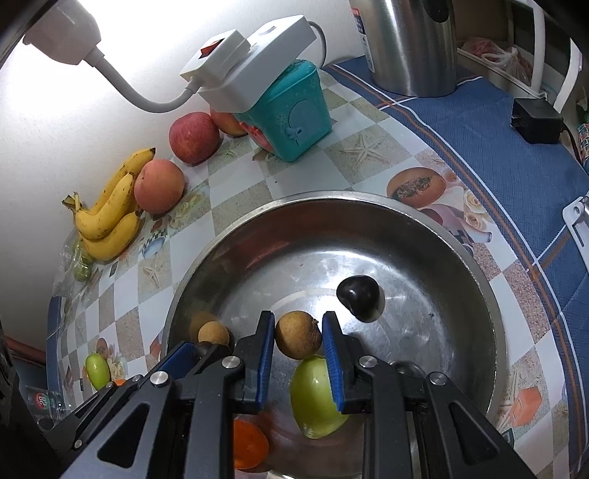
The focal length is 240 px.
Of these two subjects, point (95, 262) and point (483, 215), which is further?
point (95, 262)

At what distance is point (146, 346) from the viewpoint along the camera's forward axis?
20.1 centimetres

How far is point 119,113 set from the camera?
0.264 metres

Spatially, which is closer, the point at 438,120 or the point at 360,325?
the point at 360,325

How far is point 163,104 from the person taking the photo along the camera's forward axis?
4.75 inches

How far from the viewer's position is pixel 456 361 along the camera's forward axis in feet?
0.337

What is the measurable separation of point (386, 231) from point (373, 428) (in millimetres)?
120

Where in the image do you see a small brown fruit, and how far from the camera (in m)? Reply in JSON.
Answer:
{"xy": [298, 335], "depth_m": 0.110}

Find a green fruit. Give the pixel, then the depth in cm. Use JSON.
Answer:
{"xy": [315, 397], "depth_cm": 10.1}

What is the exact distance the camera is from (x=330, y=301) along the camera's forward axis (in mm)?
158

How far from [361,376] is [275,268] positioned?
0.395 feet

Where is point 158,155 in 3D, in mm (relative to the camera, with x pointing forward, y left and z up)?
(343, 236, 150)

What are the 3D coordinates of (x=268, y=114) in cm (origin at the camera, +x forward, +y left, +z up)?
(17.8, 2.2, 10.5)

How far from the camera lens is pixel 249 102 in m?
0.153

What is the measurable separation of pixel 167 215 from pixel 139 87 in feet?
0.730

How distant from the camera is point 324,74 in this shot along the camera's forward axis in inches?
12.09

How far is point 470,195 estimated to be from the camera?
14.8 cm

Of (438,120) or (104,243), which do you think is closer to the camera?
(438,120)

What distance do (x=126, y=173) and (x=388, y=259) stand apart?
0.363m
